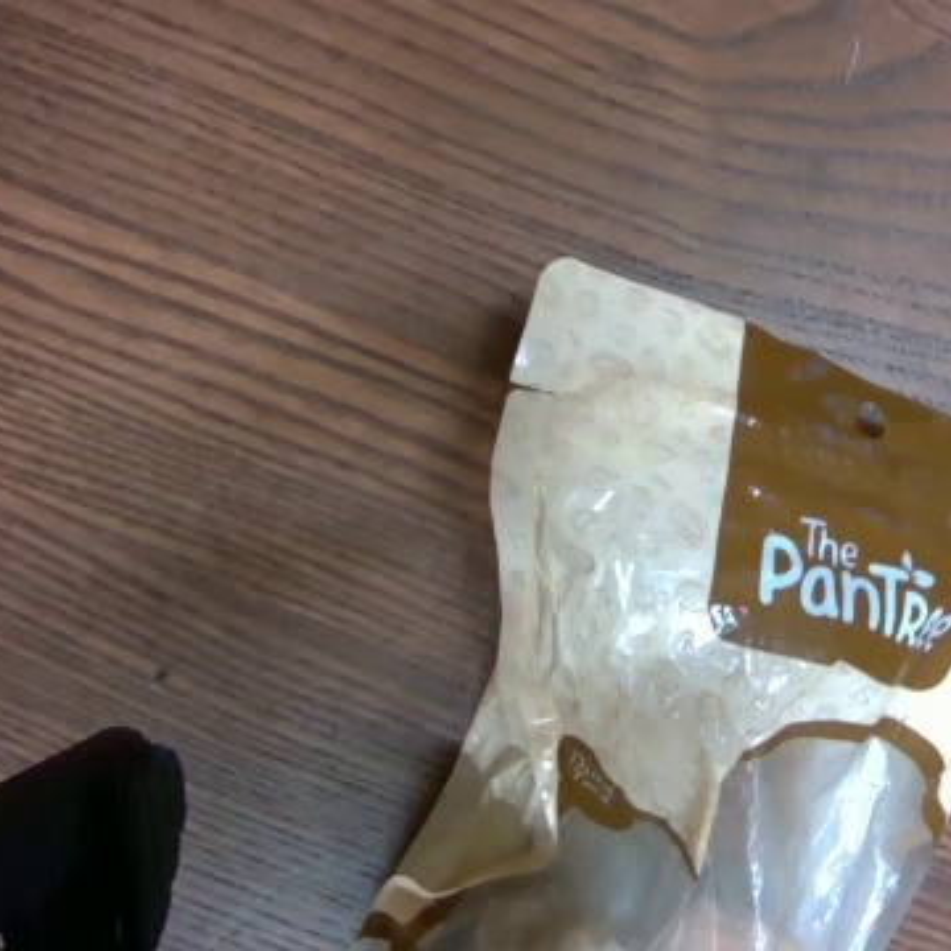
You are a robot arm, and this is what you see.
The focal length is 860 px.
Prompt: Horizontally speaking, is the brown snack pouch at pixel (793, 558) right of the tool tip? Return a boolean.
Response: True

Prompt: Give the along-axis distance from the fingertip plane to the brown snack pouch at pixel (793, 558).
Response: 6.5 cm.

